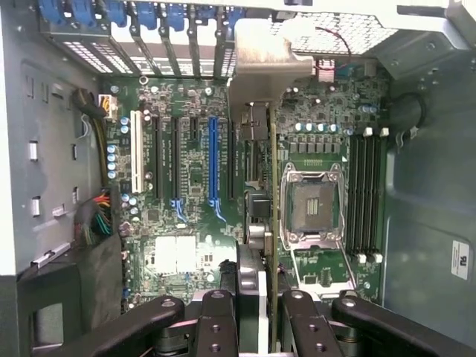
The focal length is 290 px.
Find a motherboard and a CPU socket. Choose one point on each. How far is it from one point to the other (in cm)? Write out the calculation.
Motherboard: pixel (182, 165), depth ≈ 32.5 cm
CPU socket: pixel (311, 195), depth ≈ 34.1 cm
Gap across the image ≈ 15.0 cm
Depth gap = 34.1 - 32.5 = 1.6 cm
Distance = √(gap across the image² + depth gap²) = √(15.0² + 1.6²) = 15.1 cm
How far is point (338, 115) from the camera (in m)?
0.339
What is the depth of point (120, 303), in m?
0.304
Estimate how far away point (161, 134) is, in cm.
31.8
